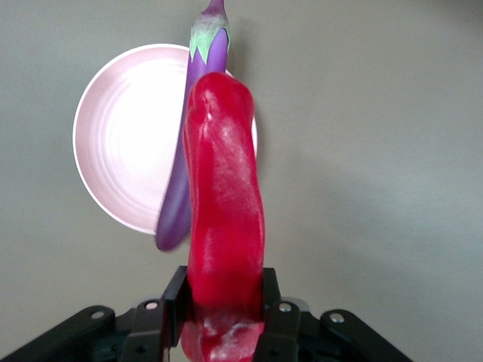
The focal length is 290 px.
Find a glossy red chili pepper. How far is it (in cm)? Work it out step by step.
Position in the image: (225, 263)
Edges: (192, 217), (262, 217)
Size in pixels = 262 - 192 = 70 px
Real size ~ 3.0 cm
Depth = focal length * real size / size in pixels = 290 * 3.0 / 70 = 12.4 cm
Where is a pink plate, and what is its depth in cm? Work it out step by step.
Position in the image: (128, 115)
Edges: (111, 217), (138, 47)
Size in pixels = sqrt((138 - 111)**2 + (217 - 47)**2) = 172 px
Real size ~ 17.8 cm
Depth = focal length * real size / size in pixels = 290 * 17.8 / 172 = 30.0 cm
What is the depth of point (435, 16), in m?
0.295
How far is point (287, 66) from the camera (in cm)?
31.2
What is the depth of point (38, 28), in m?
0.330
